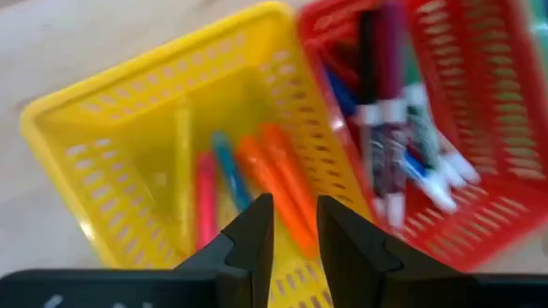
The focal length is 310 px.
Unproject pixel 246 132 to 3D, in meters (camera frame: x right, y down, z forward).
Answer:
(-0.016, -0.012, 0.179)

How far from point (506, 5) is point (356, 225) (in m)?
0.15

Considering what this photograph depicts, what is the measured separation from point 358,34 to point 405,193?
103 mm

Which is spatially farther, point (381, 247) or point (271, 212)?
point (271, 212)

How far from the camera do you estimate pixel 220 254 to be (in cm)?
6.3

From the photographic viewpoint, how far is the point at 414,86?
0.16 metres

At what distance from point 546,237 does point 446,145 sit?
0.13 metres

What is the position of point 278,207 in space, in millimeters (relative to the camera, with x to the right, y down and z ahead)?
(3, 32, 182)

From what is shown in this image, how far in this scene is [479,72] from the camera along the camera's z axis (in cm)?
17.6

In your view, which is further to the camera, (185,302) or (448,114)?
(448,114)

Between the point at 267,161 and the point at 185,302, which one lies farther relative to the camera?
the point at 267,161

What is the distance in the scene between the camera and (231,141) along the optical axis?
6.99 inches

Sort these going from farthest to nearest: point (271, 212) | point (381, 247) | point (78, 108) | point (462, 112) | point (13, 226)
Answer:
point (462, 112) → point (13, 226) → point (78, 108) → point (271, 212) → point (381, 247)

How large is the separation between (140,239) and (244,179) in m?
0.06

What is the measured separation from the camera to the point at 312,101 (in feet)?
0.45

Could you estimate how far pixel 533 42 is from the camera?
149mm

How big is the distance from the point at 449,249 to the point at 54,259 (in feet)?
0.73

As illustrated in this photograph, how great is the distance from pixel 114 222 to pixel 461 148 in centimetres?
21.5

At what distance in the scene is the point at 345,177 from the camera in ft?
0.47

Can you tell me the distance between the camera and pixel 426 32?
0.19 meters

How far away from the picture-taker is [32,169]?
6.38 inches

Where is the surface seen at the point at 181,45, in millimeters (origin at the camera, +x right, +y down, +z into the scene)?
(-35, -42, 117)

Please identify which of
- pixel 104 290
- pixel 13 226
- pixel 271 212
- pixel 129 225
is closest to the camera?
pixel 104 290
